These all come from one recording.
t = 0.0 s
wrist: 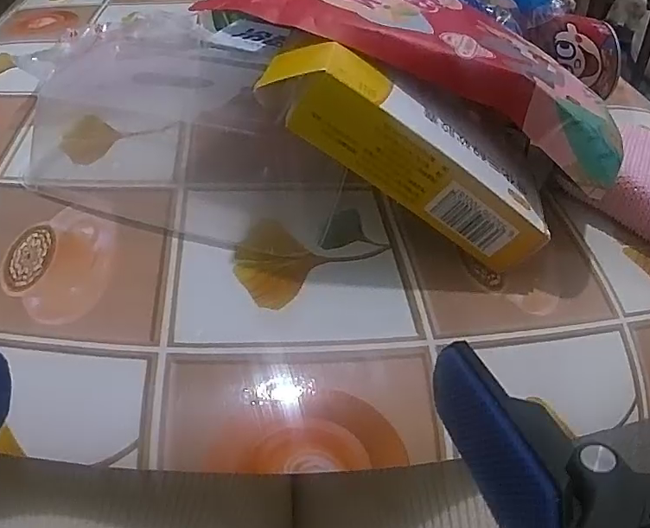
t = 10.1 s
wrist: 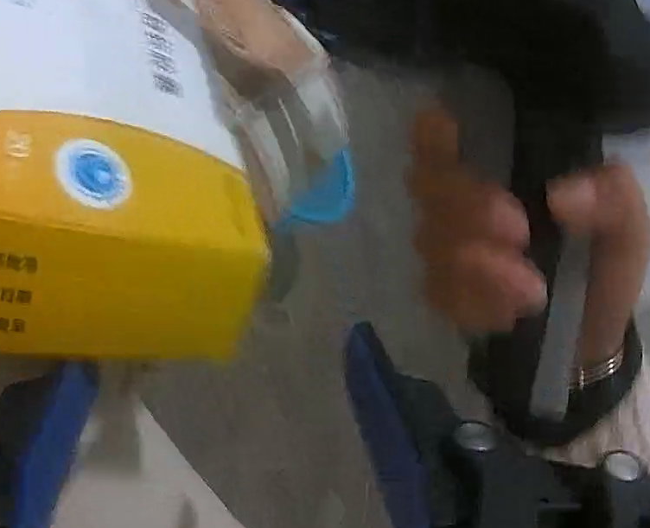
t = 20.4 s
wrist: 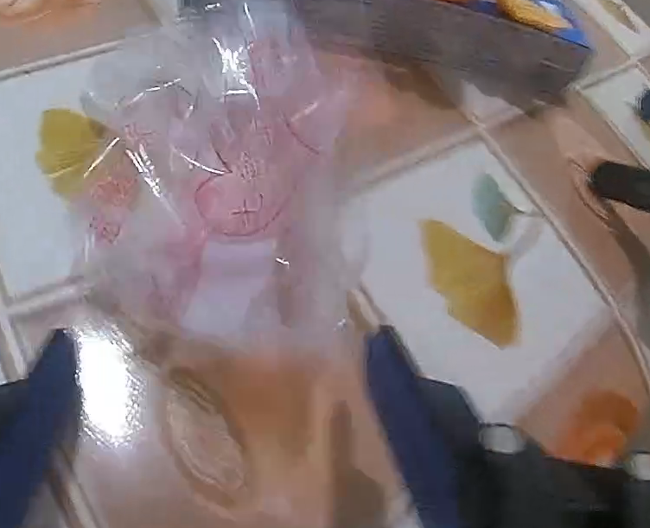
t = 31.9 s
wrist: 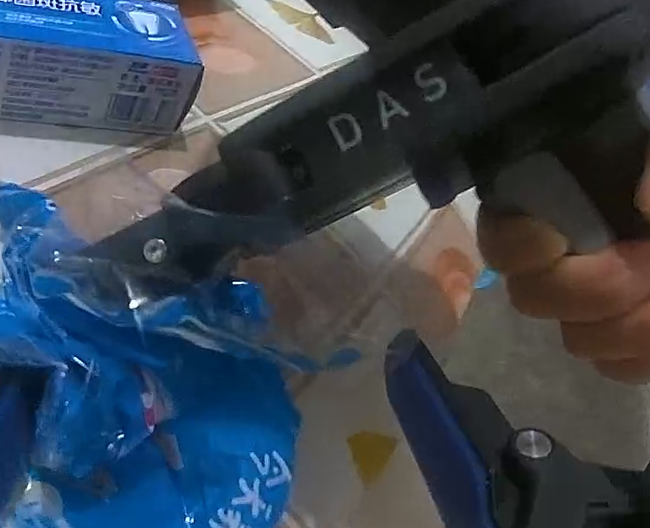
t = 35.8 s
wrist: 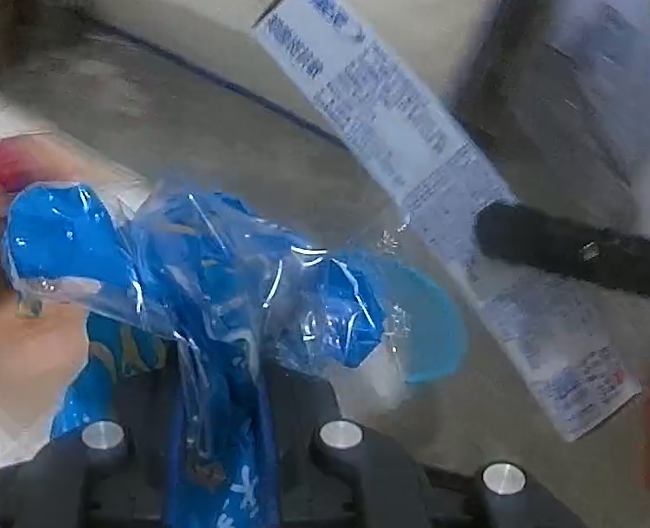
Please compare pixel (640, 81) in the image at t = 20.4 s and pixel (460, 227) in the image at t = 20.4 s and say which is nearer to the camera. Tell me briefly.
Closer: pixel (460, 227) in the image at t = 20.4 s
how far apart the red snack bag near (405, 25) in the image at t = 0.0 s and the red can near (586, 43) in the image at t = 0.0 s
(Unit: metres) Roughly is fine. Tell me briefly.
Just about 0.20 m.
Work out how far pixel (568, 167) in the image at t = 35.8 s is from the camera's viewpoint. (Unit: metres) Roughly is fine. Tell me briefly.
The camera is 2.22 m from pixel (568, 167) in the image at t = 35.8 s.
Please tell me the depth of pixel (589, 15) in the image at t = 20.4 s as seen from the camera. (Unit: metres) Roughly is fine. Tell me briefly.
Looks like 0.34 m.
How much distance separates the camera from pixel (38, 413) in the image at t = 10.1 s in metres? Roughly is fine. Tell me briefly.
Around 0.08 m.
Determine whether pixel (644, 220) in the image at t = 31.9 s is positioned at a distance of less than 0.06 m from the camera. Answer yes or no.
No
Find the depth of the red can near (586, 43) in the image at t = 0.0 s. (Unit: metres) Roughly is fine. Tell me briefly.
It's roughly 0.32 m from the lens.
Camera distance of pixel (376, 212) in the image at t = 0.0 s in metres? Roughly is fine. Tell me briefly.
I'd say 0.26 m.
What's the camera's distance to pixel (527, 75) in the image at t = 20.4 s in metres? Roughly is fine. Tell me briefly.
Close to 0.26 m.
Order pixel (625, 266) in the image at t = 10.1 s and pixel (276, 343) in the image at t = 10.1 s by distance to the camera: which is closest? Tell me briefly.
Pixel (625, 266) in the image at t = 10.1 s is nearer.
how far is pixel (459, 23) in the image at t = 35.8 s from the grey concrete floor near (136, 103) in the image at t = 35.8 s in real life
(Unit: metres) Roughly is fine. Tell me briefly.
It's about 0.93 m.
